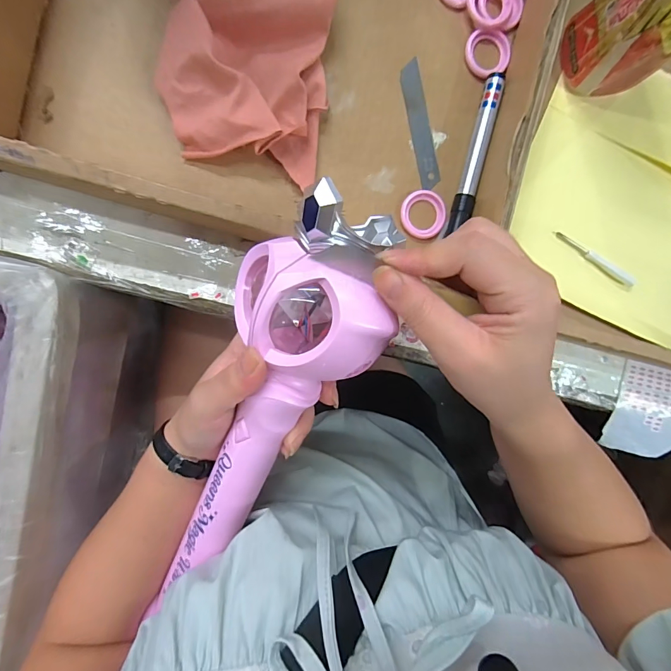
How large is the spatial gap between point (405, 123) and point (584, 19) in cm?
15.2

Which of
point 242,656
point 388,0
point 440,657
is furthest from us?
point 388,0

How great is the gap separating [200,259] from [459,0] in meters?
0.284

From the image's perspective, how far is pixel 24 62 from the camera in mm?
257

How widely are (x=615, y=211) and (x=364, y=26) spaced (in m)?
0.263

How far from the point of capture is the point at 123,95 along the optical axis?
0.915 ft

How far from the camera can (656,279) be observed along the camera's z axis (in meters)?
0.354

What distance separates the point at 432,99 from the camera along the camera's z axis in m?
0.311

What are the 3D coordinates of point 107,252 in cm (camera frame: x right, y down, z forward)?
(-17.0, -6.2, 28.8)

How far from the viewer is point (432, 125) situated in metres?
0.313

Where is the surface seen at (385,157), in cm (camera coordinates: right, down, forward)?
(3.9, -14.1, 30.7)

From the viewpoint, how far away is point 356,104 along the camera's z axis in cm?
30.0

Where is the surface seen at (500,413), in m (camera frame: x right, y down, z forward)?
(0.085, 0.040, 0.199)

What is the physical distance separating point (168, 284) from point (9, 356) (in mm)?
110

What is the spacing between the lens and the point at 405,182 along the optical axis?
31.1 centimetres

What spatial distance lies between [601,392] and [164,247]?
0.403 metres

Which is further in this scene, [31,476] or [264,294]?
[31,476]

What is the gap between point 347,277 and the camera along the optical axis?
198 mm

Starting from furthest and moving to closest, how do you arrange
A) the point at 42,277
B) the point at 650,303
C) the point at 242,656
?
the point at 650,303, the point at 42,277, the point at 242,656

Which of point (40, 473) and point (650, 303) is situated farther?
point (650, 303)

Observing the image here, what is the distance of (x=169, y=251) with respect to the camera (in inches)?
11.54

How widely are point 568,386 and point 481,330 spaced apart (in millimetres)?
234
